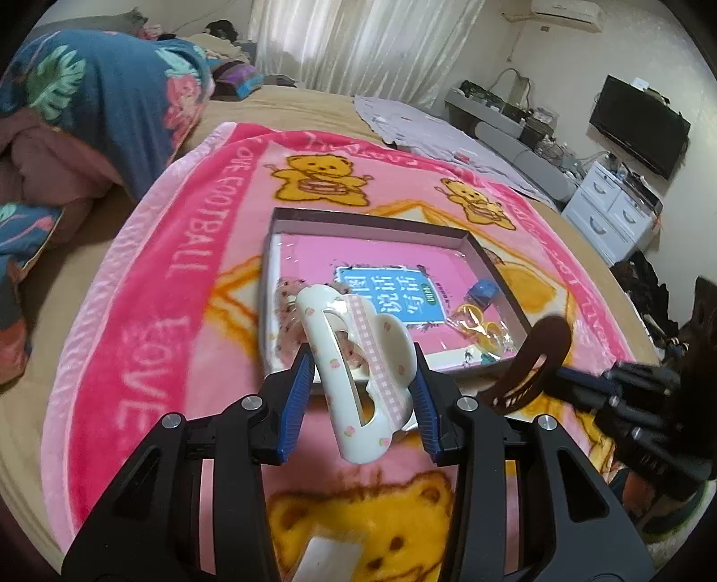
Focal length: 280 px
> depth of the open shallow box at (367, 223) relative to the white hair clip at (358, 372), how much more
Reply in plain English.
I'd say 27.0 centimeters.
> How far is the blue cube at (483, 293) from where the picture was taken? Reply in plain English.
It's roughly 32.9 centimeters from the lens.
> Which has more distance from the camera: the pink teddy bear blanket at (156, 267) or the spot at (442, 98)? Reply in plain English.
I'd go with the spot at (442, 98).
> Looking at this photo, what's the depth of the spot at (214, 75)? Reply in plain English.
Around 77.8 centimeters.
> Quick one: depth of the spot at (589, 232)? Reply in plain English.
Depth: 122.0 centimeters.
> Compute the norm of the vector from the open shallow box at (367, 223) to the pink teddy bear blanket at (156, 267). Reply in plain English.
~28.0 centimeters
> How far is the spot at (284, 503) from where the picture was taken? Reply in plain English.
That's 14.6 centimeters.
